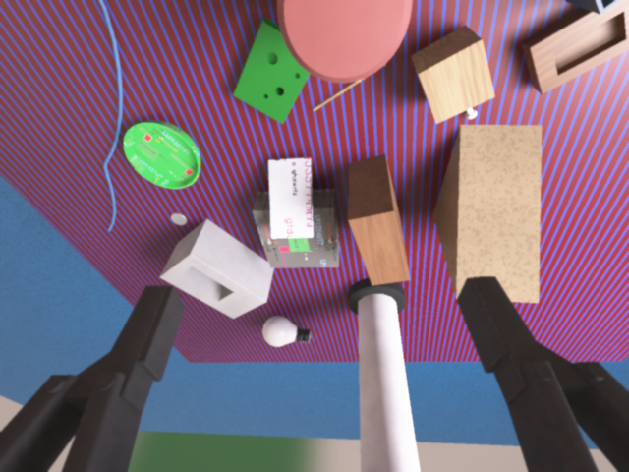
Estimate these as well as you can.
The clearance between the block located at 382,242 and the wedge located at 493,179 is 3.9 centimetres.
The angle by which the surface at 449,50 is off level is 89°.
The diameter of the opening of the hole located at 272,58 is 0.9 centimetres.
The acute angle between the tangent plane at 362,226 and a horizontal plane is 0°.
